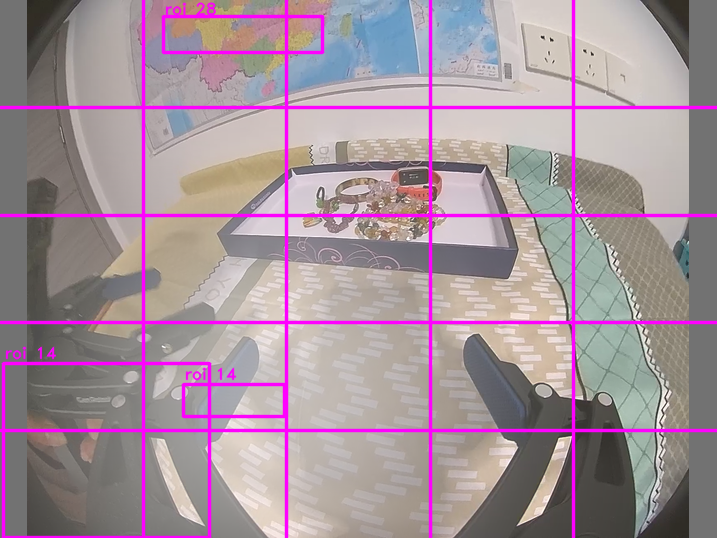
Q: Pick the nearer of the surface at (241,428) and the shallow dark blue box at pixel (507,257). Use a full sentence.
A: Of the surface at (241,428) and the shallow dark blue box at pixel (507,257), nearest the camera position is the surface at (241,428).
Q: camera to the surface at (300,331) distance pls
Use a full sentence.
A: Relative to the camera, the surface at (300,331) sits at a depth of 18.2 cm.
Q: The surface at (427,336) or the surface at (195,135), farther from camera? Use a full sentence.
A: Measured from the camera, the farther of the surface at (427,336) and the surface at (195,135) is the surface at (195,135).
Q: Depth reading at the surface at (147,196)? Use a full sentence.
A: From the lens, the surface at (147,196) is about 68.5 cm away.
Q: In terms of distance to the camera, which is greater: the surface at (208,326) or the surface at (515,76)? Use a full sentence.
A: Of the pair the surface at (208,326) and the surface at (515,76), the one farther out is the surface at (515,76).
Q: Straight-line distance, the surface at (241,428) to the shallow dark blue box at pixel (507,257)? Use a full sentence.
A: The segment joining the surface at (241,428) and the shallow dark blue box at pixel (507,257) has a length of 22.4 cm.
